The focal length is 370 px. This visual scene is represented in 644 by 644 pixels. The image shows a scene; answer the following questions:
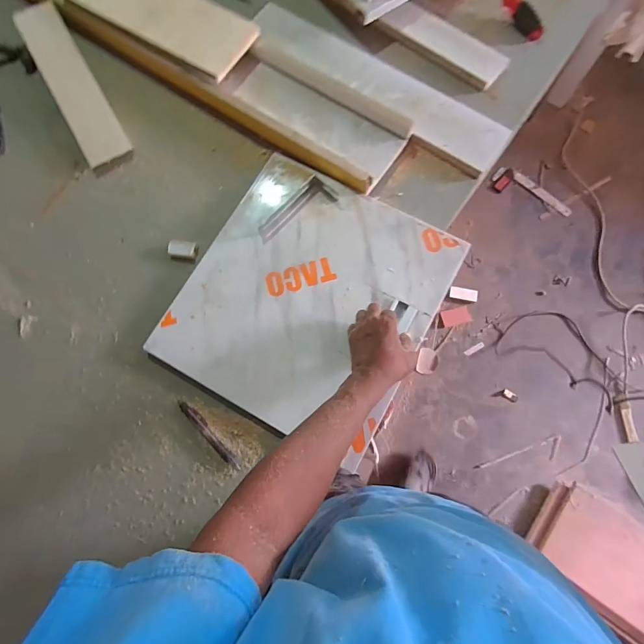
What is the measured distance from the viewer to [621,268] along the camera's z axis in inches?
59.07

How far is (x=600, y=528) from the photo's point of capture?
4.086 ft

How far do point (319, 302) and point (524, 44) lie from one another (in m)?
0.69

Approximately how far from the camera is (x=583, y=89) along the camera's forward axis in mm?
1679

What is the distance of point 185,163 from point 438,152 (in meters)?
0.47

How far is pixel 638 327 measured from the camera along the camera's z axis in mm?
1430

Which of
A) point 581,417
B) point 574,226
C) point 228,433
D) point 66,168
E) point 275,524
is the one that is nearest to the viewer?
point 275,524

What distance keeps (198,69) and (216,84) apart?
0.159 feet

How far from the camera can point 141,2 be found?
720 mm

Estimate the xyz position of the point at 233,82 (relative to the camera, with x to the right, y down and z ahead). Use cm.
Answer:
(-17.1, -46.1, 72.2)

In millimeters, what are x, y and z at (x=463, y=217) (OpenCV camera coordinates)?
(586, -435, 1556)

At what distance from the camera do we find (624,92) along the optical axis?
163.2cm

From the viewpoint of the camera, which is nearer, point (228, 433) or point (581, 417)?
point (228, 433)

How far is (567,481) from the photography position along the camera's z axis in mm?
1270

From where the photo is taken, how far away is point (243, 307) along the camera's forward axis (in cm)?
61.5

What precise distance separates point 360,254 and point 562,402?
1179mm

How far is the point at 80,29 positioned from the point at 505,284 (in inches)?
59.26

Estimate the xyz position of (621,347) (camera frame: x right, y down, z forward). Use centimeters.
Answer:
(112.5, 9.6, 140.8)

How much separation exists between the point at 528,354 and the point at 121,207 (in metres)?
1.36

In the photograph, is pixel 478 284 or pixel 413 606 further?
pixel 478 284

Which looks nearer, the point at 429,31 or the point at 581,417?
the point at 429,31

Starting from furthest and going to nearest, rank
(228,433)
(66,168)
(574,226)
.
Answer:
1. (574,226)
2. (66,168)
3. (228,433)

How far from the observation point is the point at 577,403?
1347 mm
